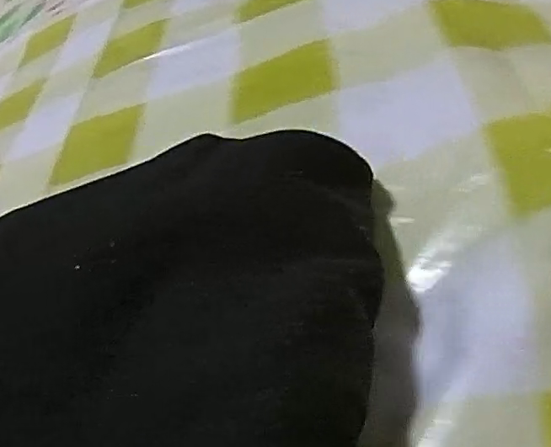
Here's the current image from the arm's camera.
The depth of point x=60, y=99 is 418 mm.
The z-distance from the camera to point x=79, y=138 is 360 mm.
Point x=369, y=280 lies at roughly 162 mm from the camera.
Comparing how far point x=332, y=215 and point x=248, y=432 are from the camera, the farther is point x=332, y=215.
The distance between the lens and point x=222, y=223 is 170 mm.
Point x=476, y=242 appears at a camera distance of 192 mm.
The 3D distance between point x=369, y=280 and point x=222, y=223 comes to 42 mm.
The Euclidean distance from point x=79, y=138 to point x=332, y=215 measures 234 mm.
